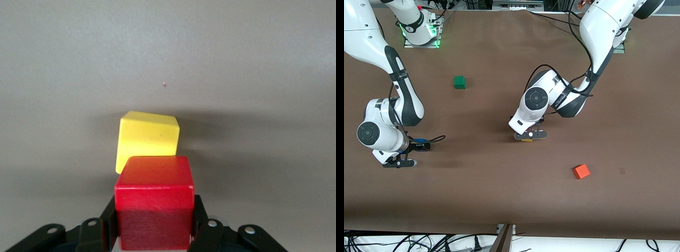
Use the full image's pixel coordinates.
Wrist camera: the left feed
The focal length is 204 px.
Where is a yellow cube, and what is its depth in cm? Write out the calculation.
Position in the image: (148, 138)
Endpoints: (118, 141), (177, 147)
Size in the image = √((177 − 118)² + (147 − 141)²) = 59 px
Actual size ≈ 5.0 cm
Distance = focal length × actual size / size in the image = 204 × 5.0 / 59 = 17.3 cm
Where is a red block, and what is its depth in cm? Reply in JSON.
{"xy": [153, 184], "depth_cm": 13.0}
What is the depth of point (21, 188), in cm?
22.1
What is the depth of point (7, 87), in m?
0.196
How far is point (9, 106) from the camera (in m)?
0.200
